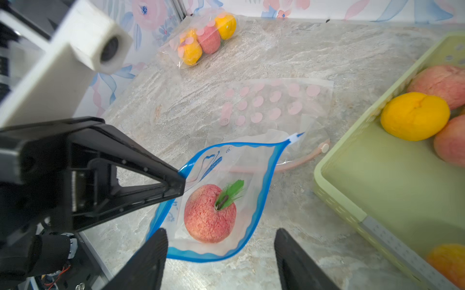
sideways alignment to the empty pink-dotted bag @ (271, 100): Right: 0.106 meters
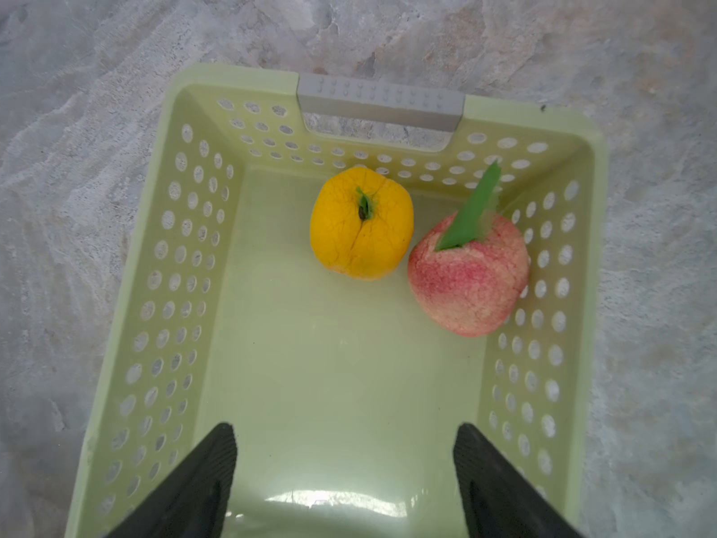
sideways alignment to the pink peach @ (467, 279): Right: 0.062 meters
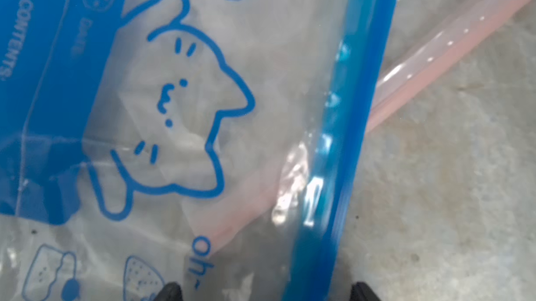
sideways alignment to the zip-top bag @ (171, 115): Left: 0.034 meters
